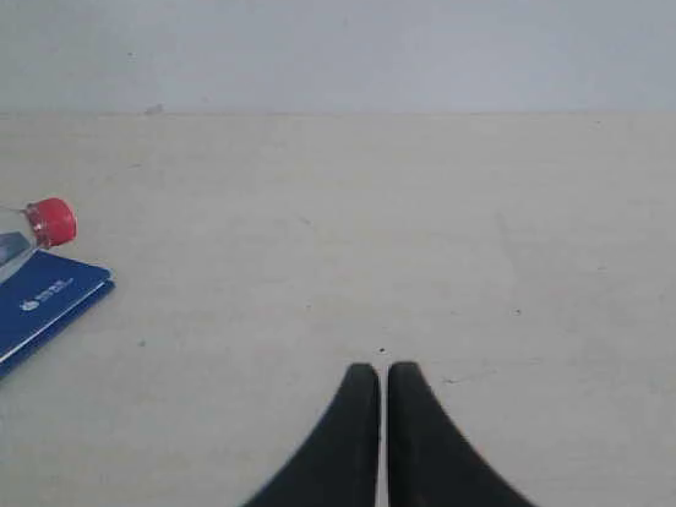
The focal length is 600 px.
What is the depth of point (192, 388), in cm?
34.2
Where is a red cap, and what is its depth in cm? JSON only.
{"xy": [53, 219], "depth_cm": 41.3}
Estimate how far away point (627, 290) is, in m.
0.42
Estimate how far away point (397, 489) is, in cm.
9.8
